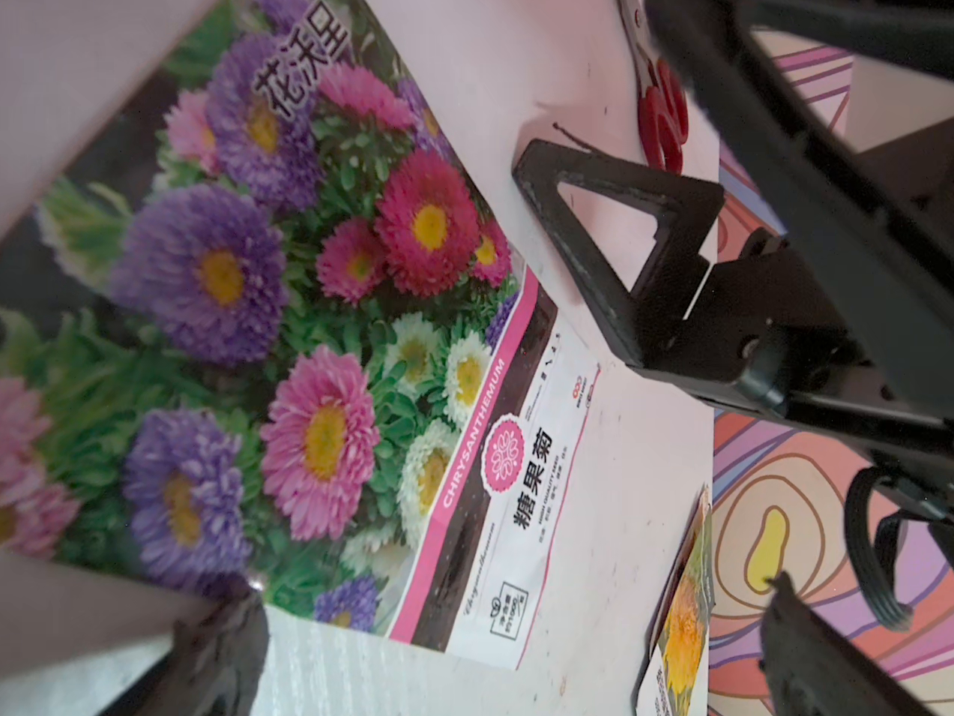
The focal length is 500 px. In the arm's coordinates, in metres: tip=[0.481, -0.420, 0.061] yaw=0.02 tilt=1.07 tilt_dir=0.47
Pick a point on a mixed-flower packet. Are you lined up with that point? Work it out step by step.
Mixed-flower packet: pixel (255, 369)
Going straight down, the gripper lands at: (355, 559)
Error right in the image ≈ -0.023 m
Error up in the image ≈ 0.044 m
Image right, in the arm's axes = (cos(yaw), sin(yaw)) = (cos(0.02), sin(0.02)) = (1.000, 0.020)
Image up, in the arm's axes = (-sin(yaw), cos(yaw)) = (-0.020, 1.000)
Move = error right · image right + error up · image up = -0.023 · (1.000, 0.020) + 0.044 · (-0.020, 1.000) = (-0.024, 0.044) m
Target = tip + move = (0.481, -0.420) + (-0.024, 0.044) = (0.457, -0.376) m
Distance to move = √((-0.024)² + 0.044²) = 0.050 m
Lined up (within 0.02 m)? 0.050 ≥ 0.02, so no
